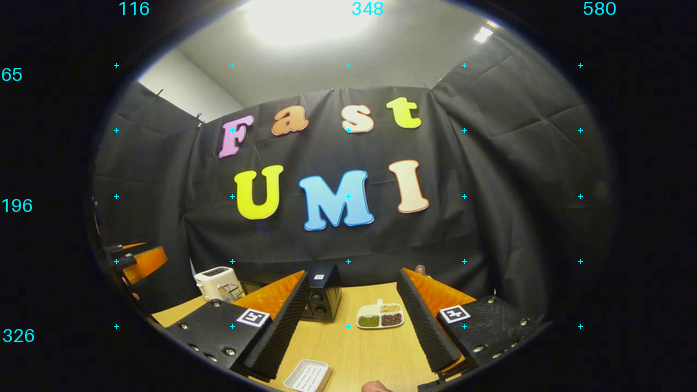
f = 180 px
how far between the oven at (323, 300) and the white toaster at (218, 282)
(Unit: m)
A string stretched from the oven at (323, 300) to the white toaster at (218, 282) would measure 0.495 meters.

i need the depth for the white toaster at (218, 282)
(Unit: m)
The picture puts the white toaster at (218, 282) at a depth of 0.510 meters.

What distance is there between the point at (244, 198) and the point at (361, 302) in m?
Going straight from the point at (244, 198) to the point at (361, 302) covers 0.823 meters.

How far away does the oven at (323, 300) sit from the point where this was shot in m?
The range from the camera to the oven at (323, 300) is 0.439 meters.

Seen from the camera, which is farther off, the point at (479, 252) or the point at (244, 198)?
Comparing the point at (479, 252) with the point at (244, 198), the object at greater depth is the point at (244, 198).

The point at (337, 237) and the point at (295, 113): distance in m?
As the crow flies, the point at (337, 237) to the point at (295, 113) is 0.895 meters.

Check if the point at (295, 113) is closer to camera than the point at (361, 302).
No.

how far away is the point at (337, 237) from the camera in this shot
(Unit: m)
The range from the camera to the point at (337, 237) is 0.798 meters.

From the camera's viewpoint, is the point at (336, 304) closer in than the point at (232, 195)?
Yes.

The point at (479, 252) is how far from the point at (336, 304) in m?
The estimated distance from the point at (479, 252) to the point at (336, 304) is 0.742 meters.

